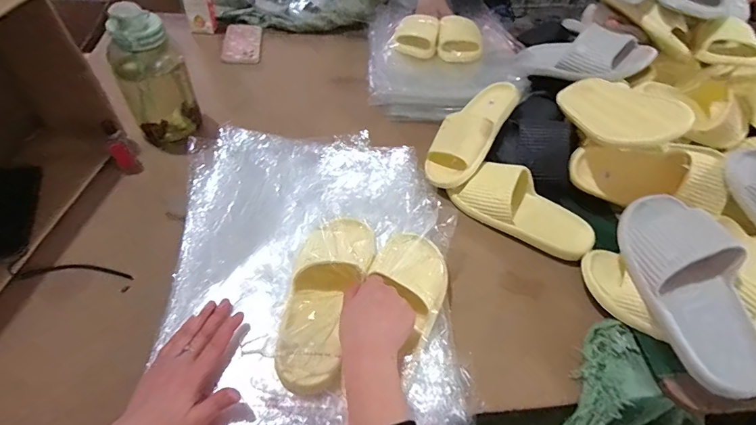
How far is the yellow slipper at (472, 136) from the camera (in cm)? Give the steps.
Edge pixels: (502, 81), (437, 187)
Real size across the line of sight ≈ 22.9 cm
Size in the image = √((502 - 437)² + (187 - 81)²) = 124 px
Focal length ≈ 400 px
Distance from the camera = focal length · real size / size in the image = 400 · 22.9 / 124 = 73.9 cm
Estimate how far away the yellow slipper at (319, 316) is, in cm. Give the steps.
Edge pixels: (347, 217), (295, 394)
Real size across the line of sight ≈ 23.4 cm
Size in the image = √((347 - 295)² + (394 - 217)²) = 184 px
Distance from the camera = focal length · real size / size in the image = 400 · 23.4 / 184 = 50.9 cm
